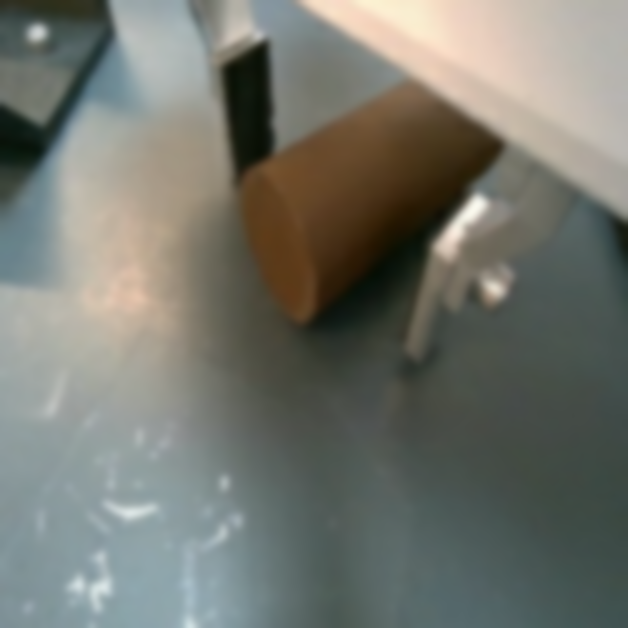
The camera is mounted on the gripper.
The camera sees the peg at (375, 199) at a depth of 4.7 inches.
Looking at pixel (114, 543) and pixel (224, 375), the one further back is pixel (224, 375).
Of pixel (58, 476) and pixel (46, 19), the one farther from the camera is pixel (46, 19).
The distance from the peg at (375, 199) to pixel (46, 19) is 7.7 inches.
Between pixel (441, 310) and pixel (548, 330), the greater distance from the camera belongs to pixel (548, 330).
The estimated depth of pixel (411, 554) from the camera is 4.2 inches.
